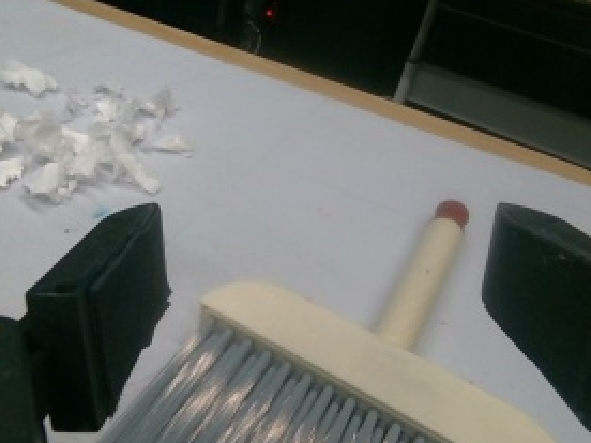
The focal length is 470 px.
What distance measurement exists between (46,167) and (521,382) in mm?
289

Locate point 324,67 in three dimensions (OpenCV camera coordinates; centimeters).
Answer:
(11.7, -62.9, 189.7)

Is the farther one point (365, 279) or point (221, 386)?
point (365, 279)

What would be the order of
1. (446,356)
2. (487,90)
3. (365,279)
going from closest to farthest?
(446,356)
(365,279)
(487,90)

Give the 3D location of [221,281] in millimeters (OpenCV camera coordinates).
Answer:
(-39, 31, 244)

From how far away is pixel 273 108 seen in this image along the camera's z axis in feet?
1.383

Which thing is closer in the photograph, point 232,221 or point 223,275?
point 223,275

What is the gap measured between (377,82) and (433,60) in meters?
0.229

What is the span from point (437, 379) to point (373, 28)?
1691mm

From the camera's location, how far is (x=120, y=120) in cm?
35.4

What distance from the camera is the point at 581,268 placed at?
73 millimetres

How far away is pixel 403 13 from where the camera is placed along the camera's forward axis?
5.200 ft

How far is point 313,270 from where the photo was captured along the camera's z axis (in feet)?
0.866

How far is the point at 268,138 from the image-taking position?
375mm

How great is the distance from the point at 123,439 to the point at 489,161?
367 mm

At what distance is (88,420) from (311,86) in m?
0.498

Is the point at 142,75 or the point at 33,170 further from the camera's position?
the point at 142,75

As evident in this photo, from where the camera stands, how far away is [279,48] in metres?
1.997

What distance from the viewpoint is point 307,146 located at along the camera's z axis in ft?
1.234

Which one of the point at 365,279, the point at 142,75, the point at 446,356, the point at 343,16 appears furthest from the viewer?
the point at 343,16

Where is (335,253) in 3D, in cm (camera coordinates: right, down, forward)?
(2.3, 1.9, 28.0)

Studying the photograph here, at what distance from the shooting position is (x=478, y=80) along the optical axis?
62.15 inches

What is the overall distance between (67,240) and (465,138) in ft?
1.327
